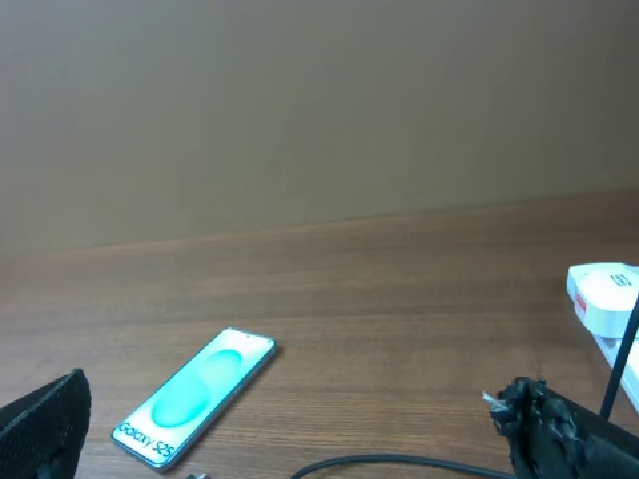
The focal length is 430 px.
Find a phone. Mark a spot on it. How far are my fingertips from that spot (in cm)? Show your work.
Where the fingertips would meet: at (297, 396), depth ≈ 9.5 cm
Phone: at (167, 423), depth ≈ 33.5 cm
Forward = object depth - fingertip depth = 33.5 - 9.5 = 24.0 cm
Right of the fingertips ≈ -10.2 cm
Down from the fingertips ≈ 11.0 cm
Straight-line distance = √(forward² + right² + down²) = √(24.0² + (-10.2)² + 11.0²) = 28.3 cm
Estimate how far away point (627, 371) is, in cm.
28.2
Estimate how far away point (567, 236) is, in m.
0.474
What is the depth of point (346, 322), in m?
0.416
